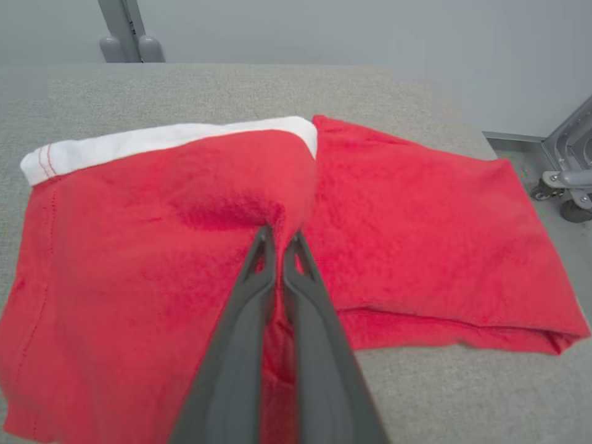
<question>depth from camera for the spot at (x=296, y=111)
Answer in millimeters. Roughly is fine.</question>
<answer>263 millimeters</answer>
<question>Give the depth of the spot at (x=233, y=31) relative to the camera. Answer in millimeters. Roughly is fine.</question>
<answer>534 millimeters</answer>
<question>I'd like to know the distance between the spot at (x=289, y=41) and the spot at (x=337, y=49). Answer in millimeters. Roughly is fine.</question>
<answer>94 millimeters</answer>
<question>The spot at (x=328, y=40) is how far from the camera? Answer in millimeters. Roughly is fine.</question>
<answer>564 millimeters</answer>
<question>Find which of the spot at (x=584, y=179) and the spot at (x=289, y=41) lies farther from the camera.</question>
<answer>the spot at (x=584, y=179)</answer>
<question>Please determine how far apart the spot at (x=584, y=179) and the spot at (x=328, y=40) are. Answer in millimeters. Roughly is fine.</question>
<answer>699 millimeters</answer>
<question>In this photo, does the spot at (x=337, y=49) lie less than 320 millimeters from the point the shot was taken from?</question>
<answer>no</answer>
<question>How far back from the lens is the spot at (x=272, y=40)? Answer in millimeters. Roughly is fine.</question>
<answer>554 millimeters</answer>
